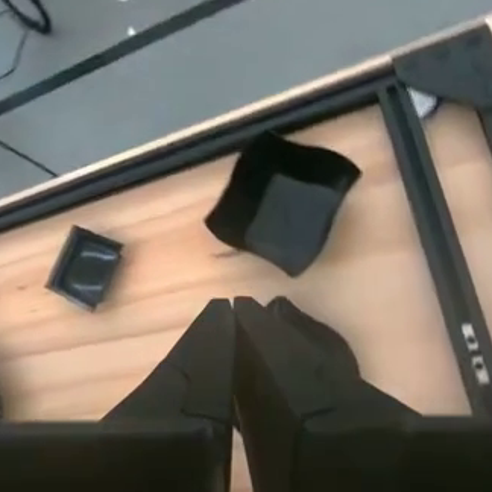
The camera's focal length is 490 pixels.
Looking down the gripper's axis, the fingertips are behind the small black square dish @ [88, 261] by 302 mm.
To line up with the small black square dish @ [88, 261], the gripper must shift left.
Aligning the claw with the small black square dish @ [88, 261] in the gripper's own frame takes 98 mm to the left and 119 mm down.
